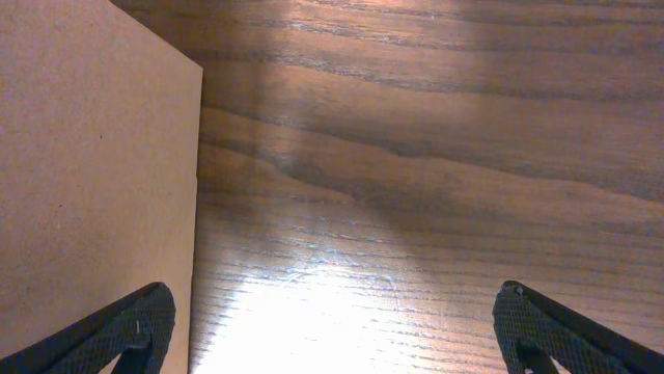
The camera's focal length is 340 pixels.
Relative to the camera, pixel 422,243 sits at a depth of fifteen centimetres.
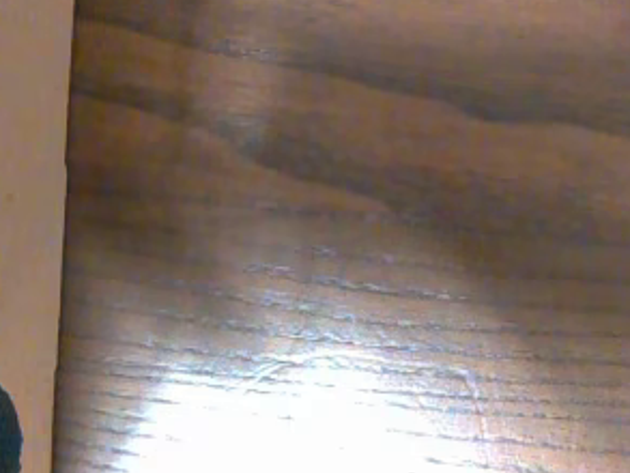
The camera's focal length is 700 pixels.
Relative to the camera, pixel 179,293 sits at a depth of sixteen centimetres.
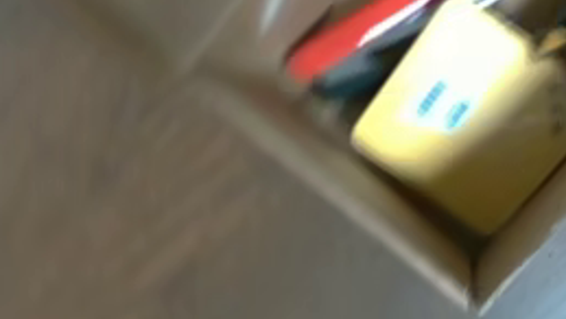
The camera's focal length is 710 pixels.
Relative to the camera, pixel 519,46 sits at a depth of thirty centimetres.
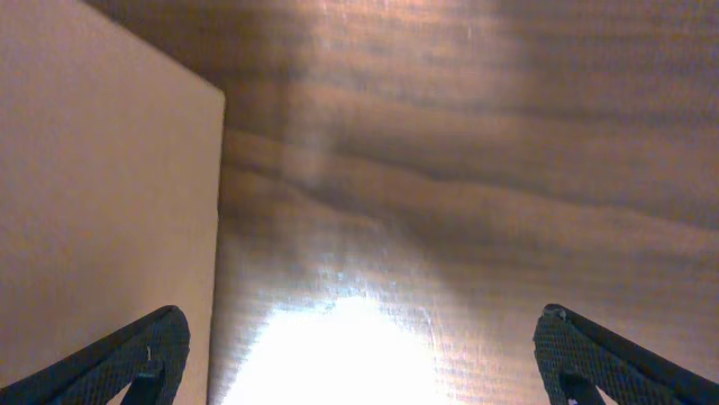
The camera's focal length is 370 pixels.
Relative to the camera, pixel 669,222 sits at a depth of thirteen centimetres.
